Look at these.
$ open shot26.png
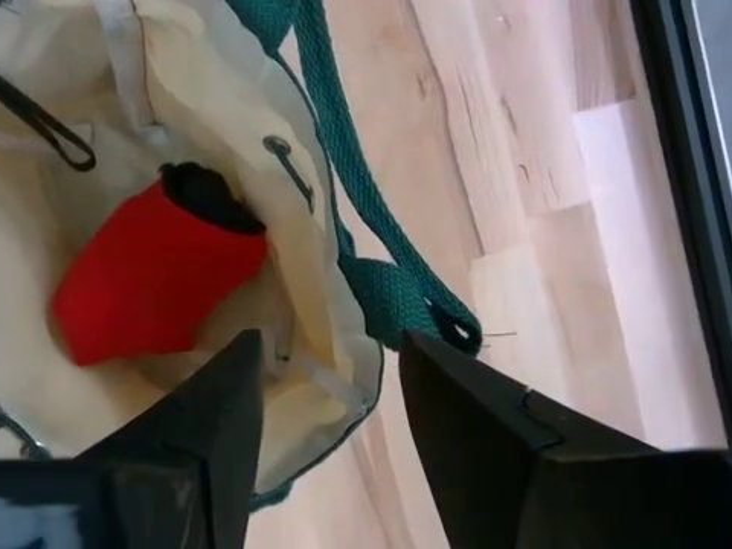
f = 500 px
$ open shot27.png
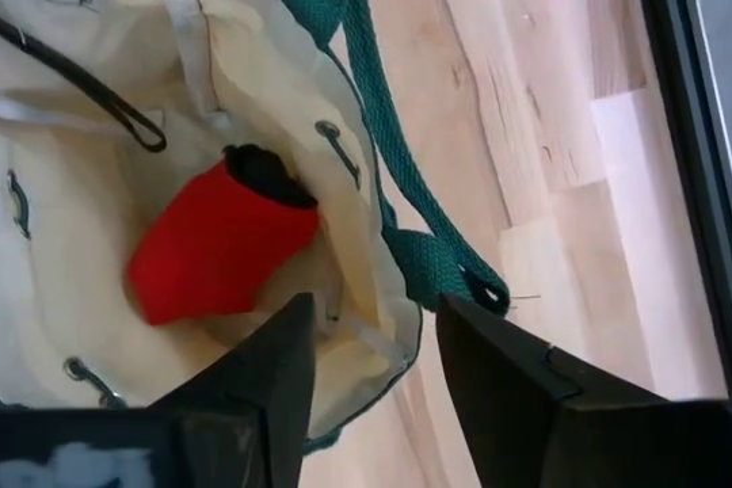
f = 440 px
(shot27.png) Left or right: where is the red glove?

left

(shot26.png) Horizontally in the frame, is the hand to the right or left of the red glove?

right

